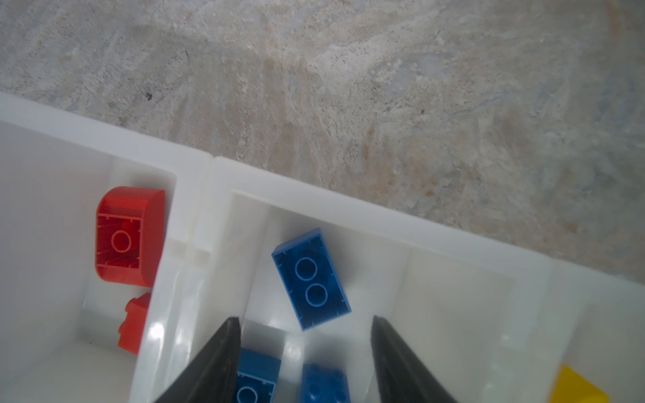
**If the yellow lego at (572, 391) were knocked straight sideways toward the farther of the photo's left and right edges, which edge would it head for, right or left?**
Left

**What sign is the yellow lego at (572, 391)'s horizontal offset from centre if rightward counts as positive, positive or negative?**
Positive

